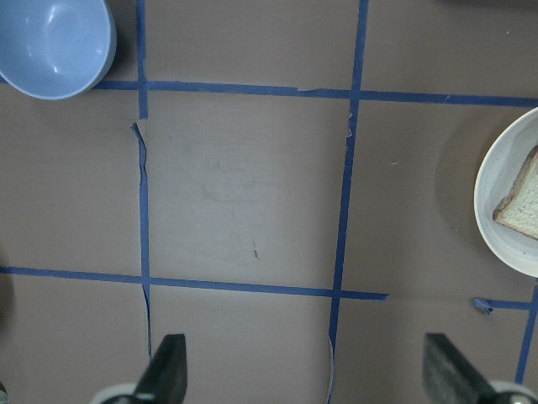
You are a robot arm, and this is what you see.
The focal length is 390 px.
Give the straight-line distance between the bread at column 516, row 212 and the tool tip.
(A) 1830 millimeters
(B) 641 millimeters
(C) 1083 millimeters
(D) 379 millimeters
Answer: (D)
